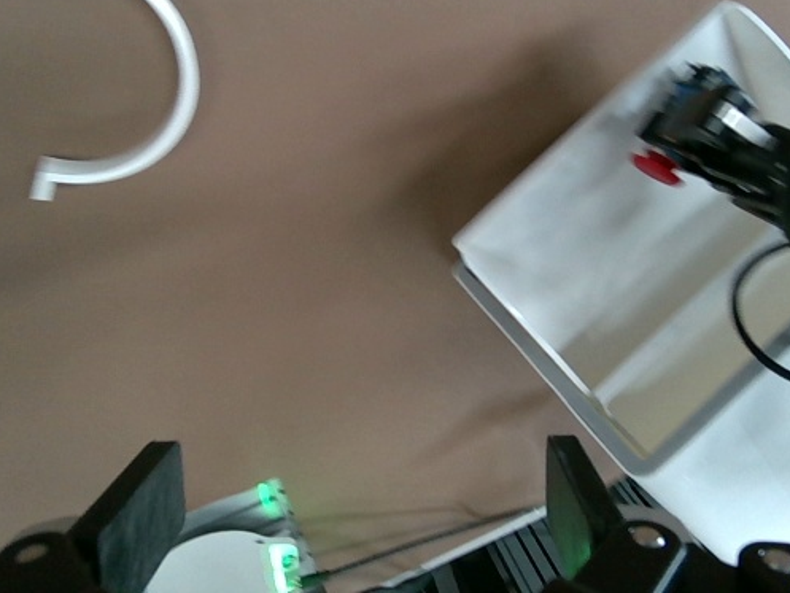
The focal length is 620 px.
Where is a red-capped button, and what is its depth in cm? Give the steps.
Pixel: (654, 164)
Endpoints: (633, 154), (679, 177)
Apparent size = sqrt((679 - 633)^2 + (177 - 154)^2) = 51 px
True size ≈ 3.5 cm
Distance from the camera = focal length * true size / apparent size = 620 * 3.5 / 51 = 42.5 cm
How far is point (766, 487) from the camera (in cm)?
40.5
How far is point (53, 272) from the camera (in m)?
0.485
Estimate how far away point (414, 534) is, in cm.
78.0
